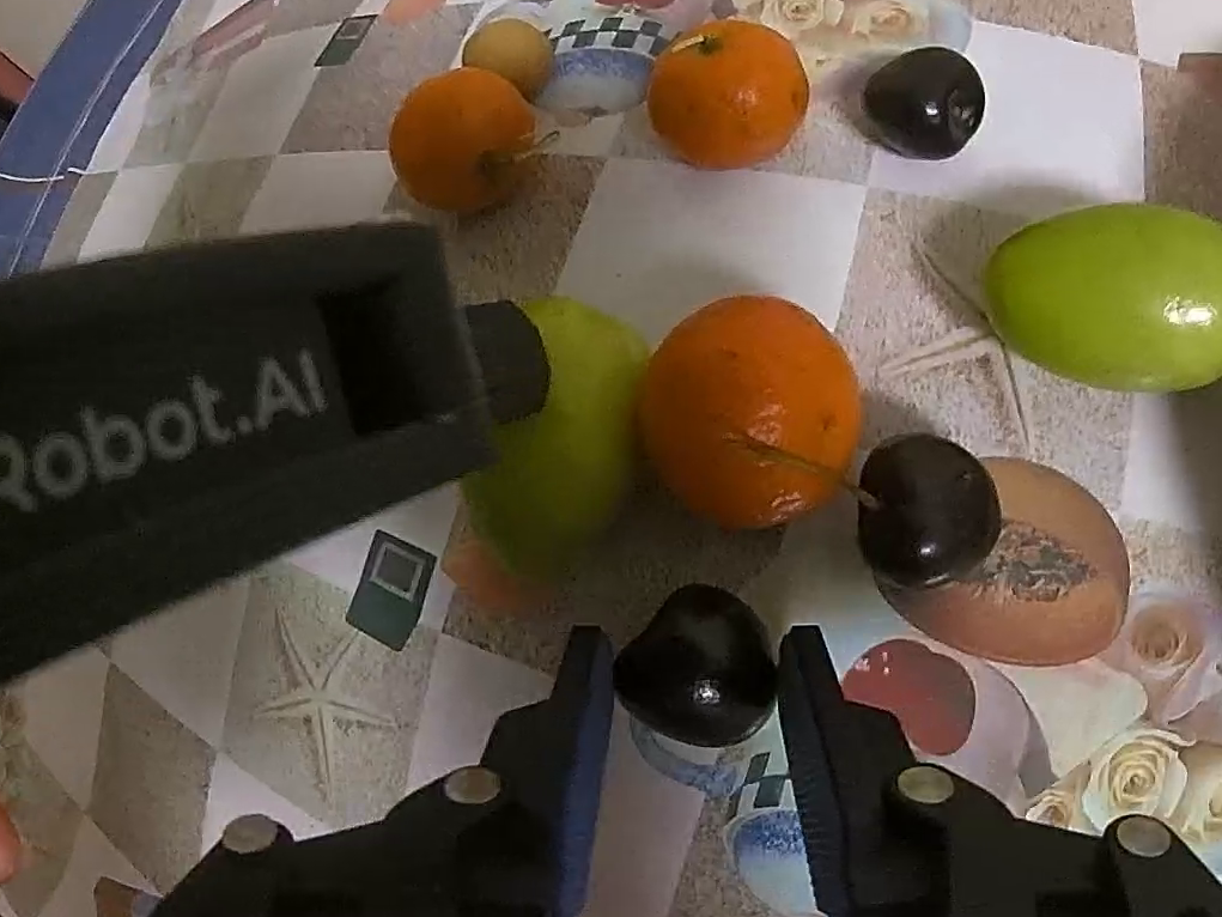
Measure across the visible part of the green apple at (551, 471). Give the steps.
Physical size ≈ 5.1 cm
Edges: (517, 573), (604, 314)
Size in the image = sqrt((604 - 517)^2 + (573 - 314)^2) = 273 px
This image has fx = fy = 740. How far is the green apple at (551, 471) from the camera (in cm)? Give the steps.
Depth = focal length * physical size / size in the image = 740 * 5.1 / 273 = 13.8 cm
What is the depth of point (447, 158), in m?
0.156
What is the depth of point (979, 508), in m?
0.122
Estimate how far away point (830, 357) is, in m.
0.122
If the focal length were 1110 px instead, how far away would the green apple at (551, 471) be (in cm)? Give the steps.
Depth = focal length * physical size / size in the image = 1110 * 5.1 / 273 = 20.7 cm
